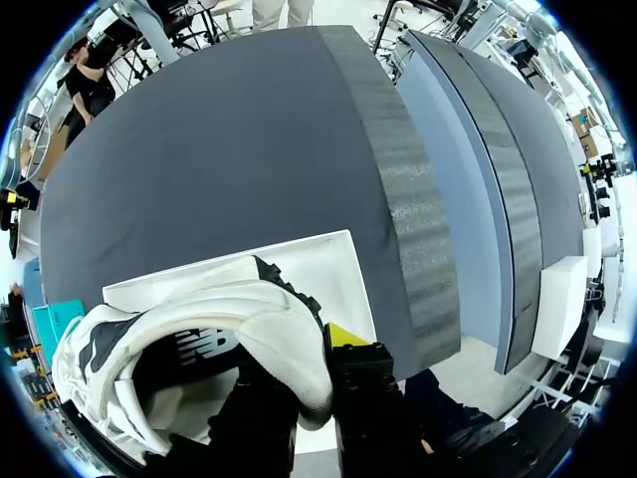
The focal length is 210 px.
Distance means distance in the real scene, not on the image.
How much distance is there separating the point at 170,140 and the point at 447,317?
28.03 inches

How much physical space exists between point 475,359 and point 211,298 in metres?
0.820

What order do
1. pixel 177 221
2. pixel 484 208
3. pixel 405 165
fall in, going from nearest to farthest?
1. pixel 177 221
2. pixel 405 165
3. pixel 484 208

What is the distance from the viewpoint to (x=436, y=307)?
35.8 centimetres

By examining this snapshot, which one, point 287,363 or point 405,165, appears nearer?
point 287,363

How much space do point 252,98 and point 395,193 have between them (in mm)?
361

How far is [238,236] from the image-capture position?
0.343 meters

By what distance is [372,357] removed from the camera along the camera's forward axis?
0.082 meters

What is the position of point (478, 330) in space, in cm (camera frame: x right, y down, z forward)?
(57.1, 30.4, 53.3)

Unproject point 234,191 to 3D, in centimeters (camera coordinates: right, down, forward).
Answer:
(-14.6, -9.3, 34.7)

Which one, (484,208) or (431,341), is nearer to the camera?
(431,341)

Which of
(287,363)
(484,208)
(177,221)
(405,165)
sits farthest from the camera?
(484,208)

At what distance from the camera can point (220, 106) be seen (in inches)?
13.99

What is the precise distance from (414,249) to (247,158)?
0.351 m

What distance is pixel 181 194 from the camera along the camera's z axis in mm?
341

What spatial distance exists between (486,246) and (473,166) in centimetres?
24.4

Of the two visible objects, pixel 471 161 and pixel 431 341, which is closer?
pixel 431 341

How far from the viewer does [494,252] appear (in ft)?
1.483

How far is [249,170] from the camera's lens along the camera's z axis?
35.0cm

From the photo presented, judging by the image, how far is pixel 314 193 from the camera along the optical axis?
354 mm

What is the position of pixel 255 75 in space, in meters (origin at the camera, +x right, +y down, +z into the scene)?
(-0.145, -0.401, 0.364)

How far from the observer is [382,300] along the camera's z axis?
1.155 ft

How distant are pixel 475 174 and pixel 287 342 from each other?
674 mm
